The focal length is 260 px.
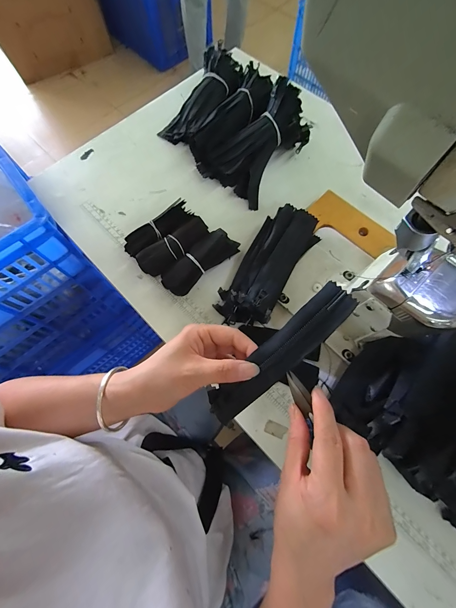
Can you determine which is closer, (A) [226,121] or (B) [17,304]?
(A) [226,121]

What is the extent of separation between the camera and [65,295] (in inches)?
22.97

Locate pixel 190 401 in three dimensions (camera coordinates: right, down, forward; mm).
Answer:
(-73, 193, 525)

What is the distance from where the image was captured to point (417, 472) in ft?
0.95

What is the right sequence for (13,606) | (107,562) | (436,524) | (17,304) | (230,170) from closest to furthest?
(13,606), (107,562), (436,524), (230,170), (17,304)

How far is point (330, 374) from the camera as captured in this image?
1.160 ft

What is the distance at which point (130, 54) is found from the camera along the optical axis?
1.95 metres

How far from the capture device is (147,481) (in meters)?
0.33

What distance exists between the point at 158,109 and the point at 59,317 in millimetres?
505

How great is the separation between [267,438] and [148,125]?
0.59 m

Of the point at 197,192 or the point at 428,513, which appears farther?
the point at 197,192

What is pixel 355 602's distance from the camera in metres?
0.40

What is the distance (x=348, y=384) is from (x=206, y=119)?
1.580ft

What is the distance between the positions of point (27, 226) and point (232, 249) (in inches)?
12.31

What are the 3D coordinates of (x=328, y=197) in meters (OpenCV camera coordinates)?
(0.158, -0.167, 0.416)

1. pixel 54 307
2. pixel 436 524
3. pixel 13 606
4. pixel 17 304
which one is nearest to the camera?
pixel 13 606

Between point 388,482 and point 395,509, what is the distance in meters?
0.03

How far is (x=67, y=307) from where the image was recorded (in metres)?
0.60

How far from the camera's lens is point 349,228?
1.318ft

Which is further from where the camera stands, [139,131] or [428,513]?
[139,131]

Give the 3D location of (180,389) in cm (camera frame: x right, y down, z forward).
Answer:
(-4.3, 7.7, 24.0)

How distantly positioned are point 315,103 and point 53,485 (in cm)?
65.7

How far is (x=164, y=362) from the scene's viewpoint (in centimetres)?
24.8
